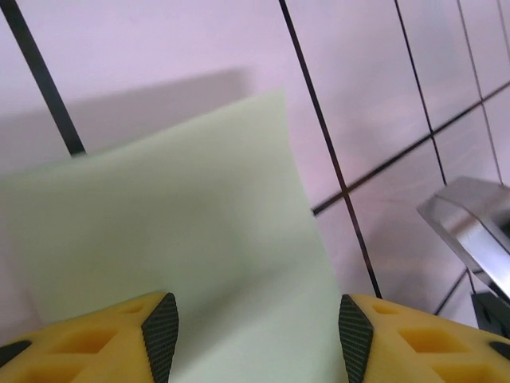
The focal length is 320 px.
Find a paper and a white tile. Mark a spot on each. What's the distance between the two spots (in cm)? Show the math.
Paper: at (194, 211), depth ~ 10.5 cm
White tile: at (482, 17), depth ~ 27.6 cm
Offset in the image plane ~ 27.4 cm
Depth offset = 27.6 - 10.5 = 17.1 cm
Total distance = sqrt(offset in the image plane**2 + depth offset**2) = sqrt(27.4**2 + 17.1**2) = 32.3 cm
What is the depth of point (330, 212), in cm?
14.4
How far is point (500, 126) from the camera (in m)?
0.283
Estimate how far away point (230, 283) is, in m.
0.111
